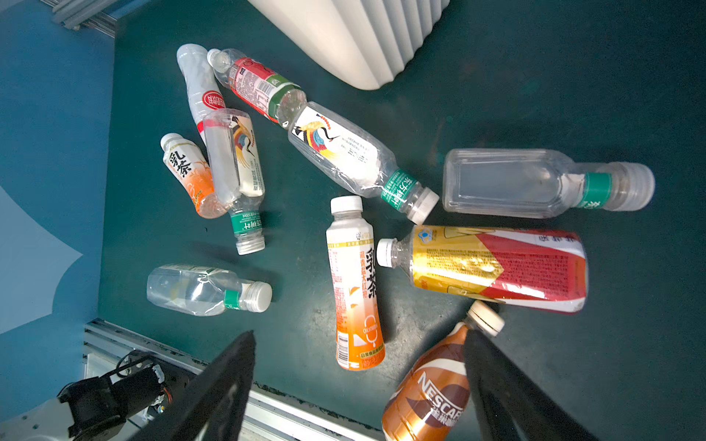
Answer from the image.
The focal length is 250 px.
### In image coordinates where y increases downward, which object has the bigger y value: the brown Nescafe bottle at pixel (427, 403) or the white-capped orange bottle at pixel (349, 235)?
the brown Nescafe bottle

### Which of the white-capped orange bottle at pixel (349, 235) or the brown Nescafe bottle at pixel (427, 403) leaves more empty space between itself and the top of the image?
the brown Nescafe bottle

